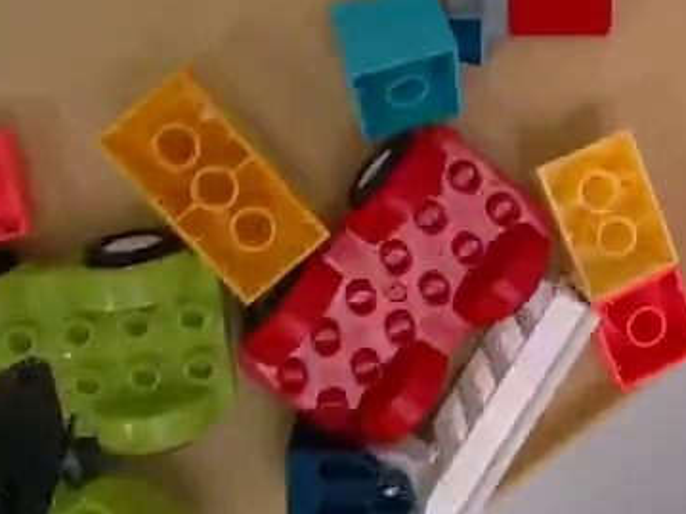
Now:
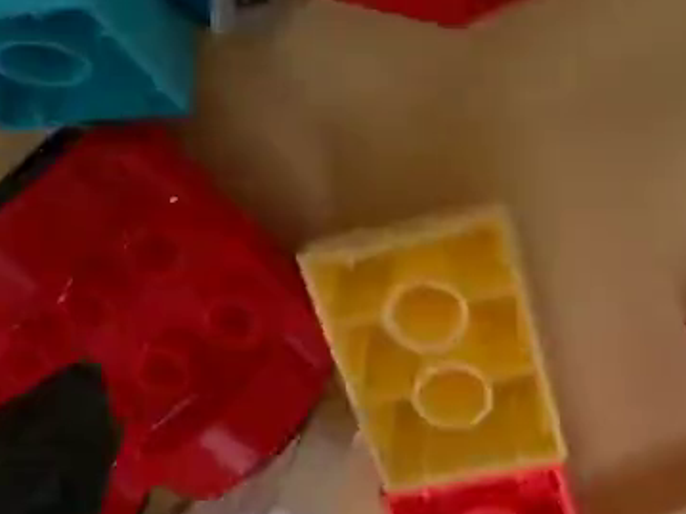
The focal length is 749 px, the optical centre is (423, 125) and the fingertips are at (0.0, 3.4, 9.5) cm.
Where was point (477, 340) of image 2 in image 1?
[624, 202]
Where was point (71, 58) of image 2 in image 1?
[422, 86]
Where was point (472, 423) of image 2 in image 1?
[628, 251]
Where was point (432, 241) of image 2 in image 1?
[597, 149]
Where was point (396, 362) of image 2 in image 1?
[586, 222]
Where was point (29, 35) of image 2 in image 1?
[415, 72]
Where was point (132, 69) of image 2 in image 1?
[450, 88]
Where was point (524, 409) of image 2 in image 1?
[652, 240]
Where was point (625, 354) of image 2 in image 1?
[684, 225]
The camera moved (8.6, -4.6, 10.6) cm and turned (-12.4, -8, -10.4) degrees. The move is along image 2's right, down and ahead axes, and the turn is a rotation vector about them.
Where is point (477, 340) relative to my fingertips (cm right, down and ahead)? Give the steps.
Same point in image 1: (624, 202)
Lens distortion: small
With the camera's turn undone = (624, 202) rotated by (12.4, 8, 10.4) degrees = (737, 86)
Shift in x = 737 - 477 = 260 px
Pixels from centre = 737 - 423 = 314 px
Depth = (focal length · move right - pixels from centre · move ahead) / shift = (749 · 8.6 - 314 · 10.6) / 260 = (6441.4 - 3328.4) / 260 = 3113 / 260 = 12.0 cm
Right of the camera = (x - centre x) · depth / focal length = (477 - 423) · 12.0 / 749 = 0.9 cm
Down from the camera = (y - centre y) · depth / focal length = (340 - 125) · 12.0 / 749 = 3.4 cm
Offset = (right, down, depth) - fingertips = (0.9, 3.4, 12.0) - (0.0, 3.4, 9.5) = (0.9, 0.0, 2.5) cm
Between the fingers? no
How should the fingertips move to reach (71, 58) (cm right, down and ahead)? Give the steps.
Same point in image 1: (422, 86)
Lens distortion: small
With the camera's turn undone = (422, 86) rotated by (12.4, 8, 10.4) degrees = (552, -71)
Shift in x = 552 - 71 = 481 px
Pixels from centre = 552 - 423 = 129 px
Depth = (focal length · move right - pixels from centre · move ahead) / shift = (749 · 8.6 - 129 · 10.6) / 481 = (6441.4 - 1367.4) / 481 = 5074 / 481 = 10.5 cm
Right of the camera = (x - centre x) · depth / focal length = (71 - 423) · 10.5 / 749 = -4.9 cm
Down from the camera = (y - centre y) · depth / focal length = (58 - 125) · 10.5 / 749 = -0.9 cm
Offset = (right, down, depth) - fingertips = (-4.9, -0.9, 10.5) - (0.0, 3.4, 9.5) = (-4.9, -4.3, 1.0) cm
Between the fingers? no
